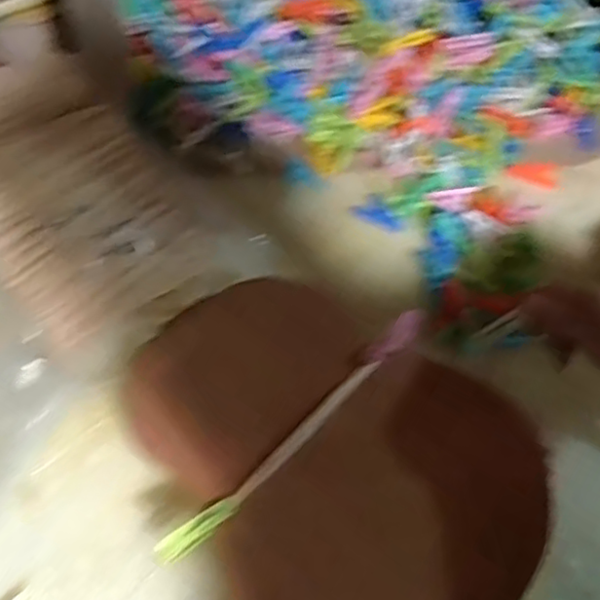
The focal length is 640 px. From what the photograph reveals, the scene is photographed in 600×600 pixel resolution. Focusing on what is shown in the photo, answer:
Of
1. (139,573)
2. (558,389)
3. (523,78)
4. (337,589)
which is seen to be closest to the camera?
(337,589)

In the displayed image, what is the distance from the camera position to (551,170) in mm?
737

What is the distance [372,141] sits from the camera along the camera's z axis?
2.368 ft

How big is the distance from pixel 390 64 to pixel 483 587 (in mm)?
563

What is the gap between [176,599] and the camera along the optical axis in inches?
18.68

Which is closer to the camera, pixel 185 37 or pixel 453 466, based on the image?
pixel 453 466

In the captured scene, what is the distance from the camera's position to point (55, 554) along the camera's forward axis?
0.50 metres

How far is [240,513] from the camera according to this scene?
17.28 inches

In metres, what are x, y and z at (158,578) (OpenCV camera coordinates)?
(-0.107, 0.210, 0.482)

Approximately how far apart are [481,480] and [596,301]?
156 mm

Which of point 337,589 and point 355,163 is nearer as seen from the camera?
point 337,589

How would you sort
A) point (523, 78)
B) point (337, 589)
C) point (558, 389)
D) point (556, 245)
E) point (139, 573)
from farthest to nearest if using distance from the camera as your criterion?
point (523, 78), point (556, 245), point (558, 389), point (139, 573), point (337, 589)

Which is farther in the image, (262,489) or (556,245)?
(556,245)

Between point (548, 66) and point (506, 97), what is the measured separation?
0.07m

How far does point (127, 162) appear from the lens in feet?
2.03

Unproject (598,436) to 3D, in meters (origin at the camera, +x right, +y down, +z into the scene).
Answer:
(0.263, 0.121, 0.563)

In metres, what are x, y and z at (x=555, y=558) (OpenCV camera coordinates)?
(0.200, 0.202, 0.499)

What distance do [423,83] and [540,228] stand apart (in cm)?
22.0

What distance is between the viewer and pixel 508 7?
751mm

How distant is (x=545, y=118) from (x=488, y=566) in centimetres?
53.7

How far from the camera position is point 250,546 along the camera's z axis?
16.97 inches

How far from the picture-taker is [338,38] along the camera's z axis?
2.439 feet

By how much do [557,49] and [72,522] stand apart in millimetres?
719
